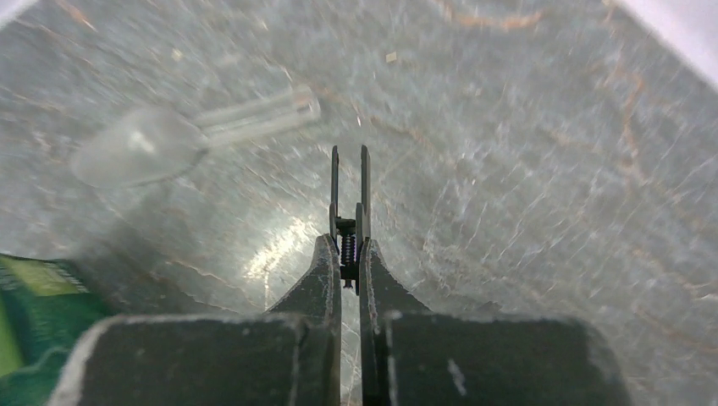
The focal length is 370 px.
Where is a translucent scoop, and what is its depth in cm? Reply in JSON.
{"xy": [146, 148], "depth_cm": 30.6}
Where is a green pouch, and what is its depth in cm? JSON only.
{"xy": [51, 309], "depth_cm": 24.6}
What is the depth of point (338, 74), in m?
0.325
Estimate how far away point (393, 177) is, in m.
0.308
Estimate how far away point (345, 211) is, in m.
0.306
